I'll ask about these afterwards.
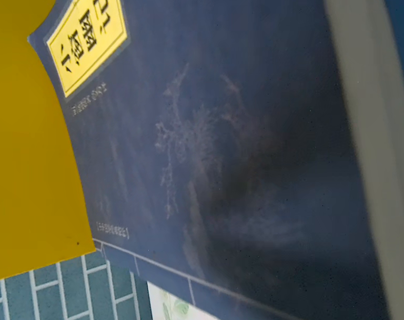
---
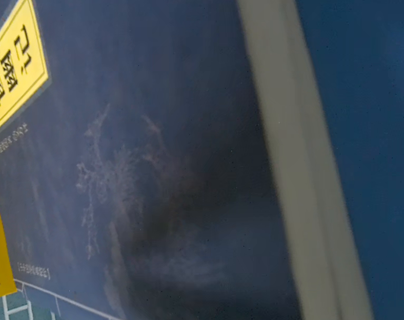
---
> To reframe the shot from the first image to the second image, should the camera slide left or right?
Right
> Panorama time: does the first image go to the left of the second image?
Yes
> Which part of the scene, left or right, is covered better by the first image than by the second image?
Left
